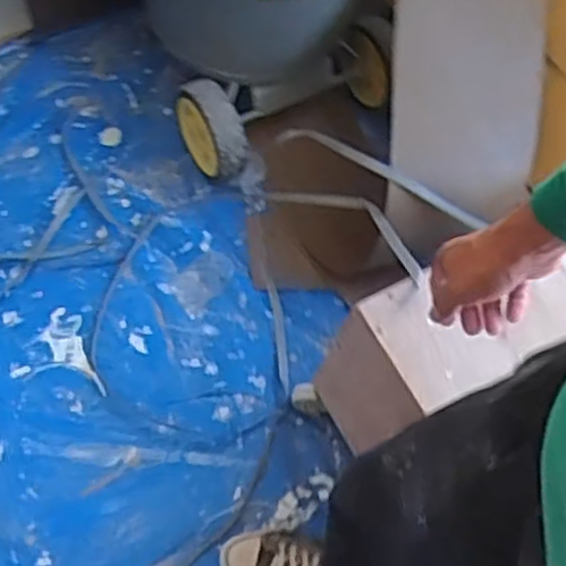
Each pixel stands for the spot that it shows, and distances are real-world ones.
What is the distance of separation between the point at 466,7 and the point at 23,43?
89.8 cm

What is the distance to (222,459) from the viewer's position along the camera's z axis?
1349 millimetres

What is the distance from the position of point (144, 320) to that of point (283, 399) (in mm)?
284

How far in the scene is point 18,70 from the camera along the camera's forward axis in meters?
1.588

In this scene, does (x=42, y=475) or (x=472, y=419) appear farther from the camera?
(x=42, y=475)

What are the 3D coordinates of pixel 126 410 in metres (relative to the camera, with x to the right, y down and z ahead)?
(-0.271, 0.218, 1.369)

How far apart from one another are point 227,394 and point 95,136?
576mm

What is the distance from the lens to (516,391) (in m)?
0.666

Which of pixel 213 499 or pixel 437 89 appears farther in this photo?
pixel 437 89

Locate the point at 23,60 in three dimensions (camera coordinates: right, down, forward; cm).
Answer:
(-54.2, -46.3, 161.2)

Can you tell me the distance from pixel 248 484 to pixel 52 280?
19.89 inches

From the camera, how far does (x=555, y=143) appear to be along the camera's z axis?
4.816ft

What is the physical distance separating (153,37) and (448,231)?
0.766m

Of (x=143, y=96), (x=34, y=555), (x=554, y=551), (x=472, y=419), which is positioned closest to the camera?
(x=554, y=551)

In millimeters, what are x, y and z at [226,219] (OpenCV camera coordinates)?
(-111, -122, 1522)

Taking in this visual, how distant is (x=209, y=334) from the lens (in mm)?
1439

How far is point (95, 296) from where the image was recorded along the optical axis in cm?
143.7

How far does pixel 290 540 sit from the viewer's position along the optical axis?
4.201ft

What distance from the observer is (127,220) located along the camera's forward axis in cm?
150.0

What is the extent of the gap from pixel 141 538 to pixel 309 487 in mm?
286

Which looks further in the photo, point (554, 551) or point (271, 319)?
point (271, 319)

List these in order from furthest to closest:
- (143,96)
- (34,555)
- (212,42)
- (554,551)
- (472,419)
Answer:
(143,96) > (212,42) > (34,555) > (472,419) > (554,551)

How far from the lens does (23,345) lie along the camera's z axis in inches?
54.09
